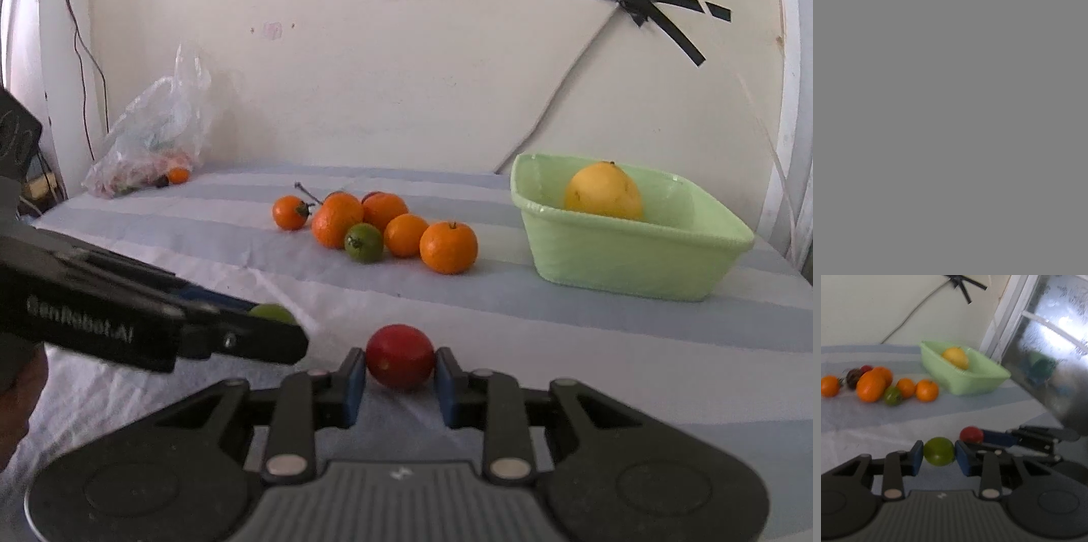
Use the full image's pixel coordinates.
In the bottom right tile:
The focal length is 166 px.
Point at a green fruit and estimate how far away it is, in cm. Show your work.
Position in the image: (939, 451)
Edge pixels: (938, 436), (939, 466)
Apparent size = √((939 - 938)² + (466 - 436)²) = 30 px
Actual size ≈ 2.5 cm
Distance from the camera = focal length · actual size / apparent size = 166 · 2.5 / 30 = 13.8 cm
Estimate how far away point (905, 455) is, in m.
0.101
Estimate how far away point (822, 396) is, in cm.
18.8
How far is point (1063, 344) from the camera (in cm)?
44.1
